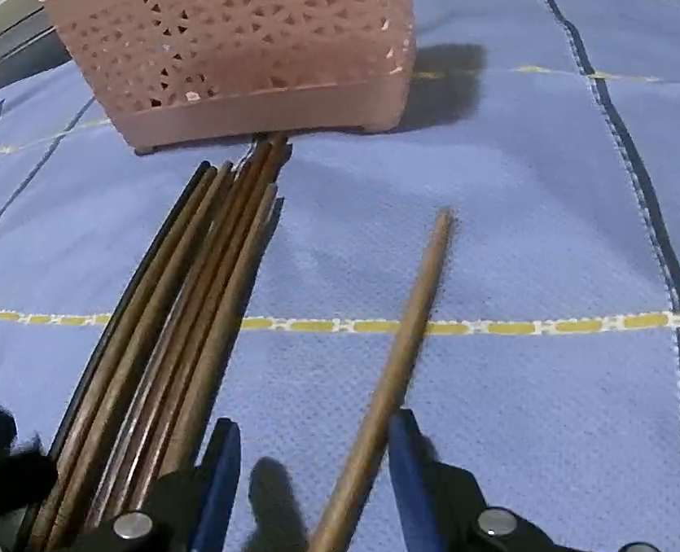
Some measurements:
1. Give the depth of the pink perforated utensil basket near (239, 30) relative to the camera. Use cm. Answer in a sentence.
The pink perforated utensil basket near (239, 30) sits 18.5 centimetres from the camera.
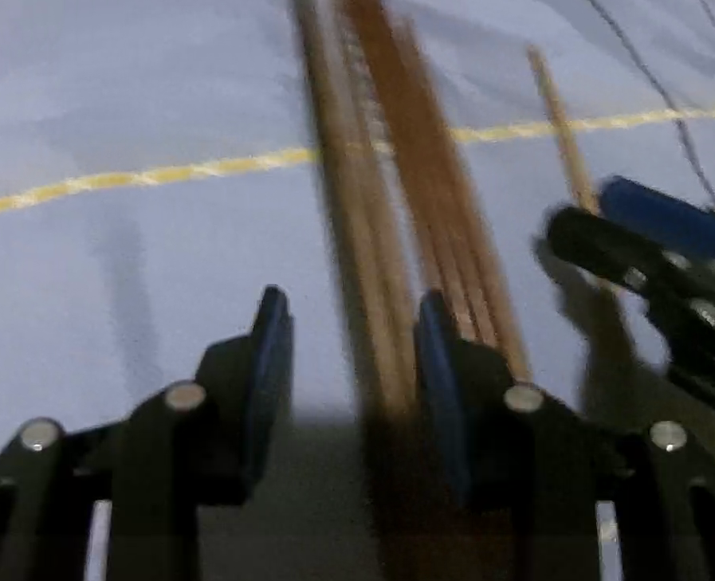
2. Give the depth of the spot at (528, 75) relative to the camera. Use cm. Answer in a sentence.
The spot at (528, 75) sits 19.5 centimetres from the camera.
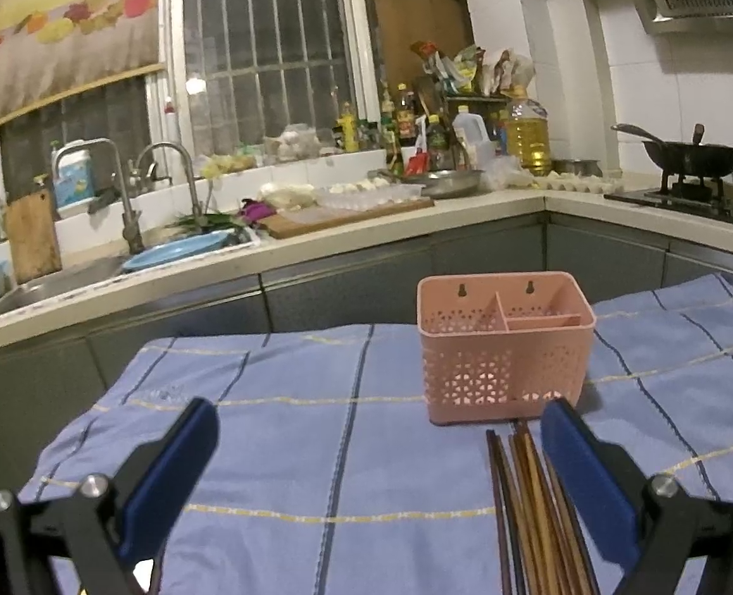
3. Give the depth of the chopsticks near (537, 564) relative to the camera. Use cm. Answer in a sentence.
The chopsticks near (537, 564) sits 20.4 centimetres from the camera.
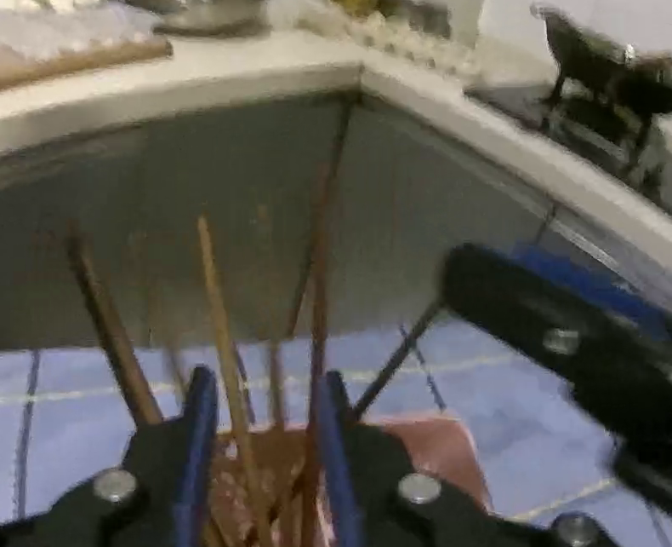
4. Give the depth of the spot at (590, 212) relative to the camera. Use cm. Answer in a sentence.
The spot at (590, 212) sits 64.0 centimetres from the camera.
